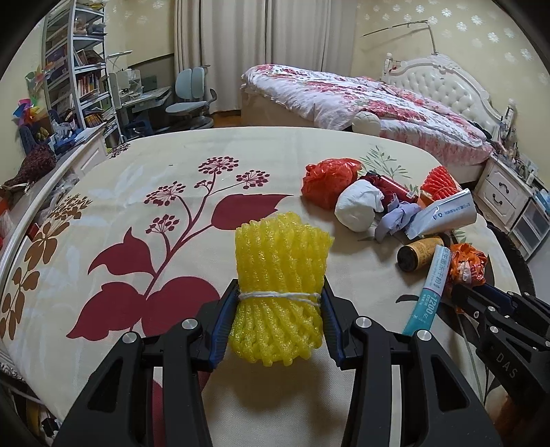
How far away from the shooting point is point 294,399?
0.313 feet

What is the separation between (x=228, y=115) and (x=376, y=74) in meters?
2.285

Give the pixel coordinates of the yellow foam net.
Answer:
(279, 275)

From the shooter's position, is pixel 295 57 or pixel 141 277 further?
pixel 295 57

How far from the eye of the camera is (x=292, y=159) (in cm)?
28.9

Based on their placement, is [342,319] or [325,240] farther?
[325,240]

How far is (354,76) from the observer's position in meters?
2.475

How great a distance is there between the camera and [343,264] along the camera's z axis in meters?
0.165

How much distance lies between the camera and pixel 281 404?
0.093 metres

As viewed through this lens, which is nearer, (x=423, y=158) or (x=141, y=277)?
(x=141, y=277)

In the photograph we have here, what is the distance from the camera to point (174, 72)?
1812 mm

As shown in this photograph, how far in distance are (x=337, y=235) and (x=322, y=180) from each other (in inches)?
2.12

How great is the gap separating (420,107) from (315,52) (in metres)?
1.990

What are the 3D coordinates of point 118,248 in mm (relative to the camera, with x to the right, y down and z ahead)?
(-159, 17, 169)

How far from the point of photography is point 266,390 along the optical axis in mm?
99

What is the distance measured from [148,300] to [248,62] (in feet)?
9.546

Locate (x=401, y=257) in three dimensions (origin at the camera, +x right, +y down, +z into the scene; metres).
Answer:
(0.109, 0.023, 0.160)

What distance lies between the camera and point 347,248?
6.99 inches
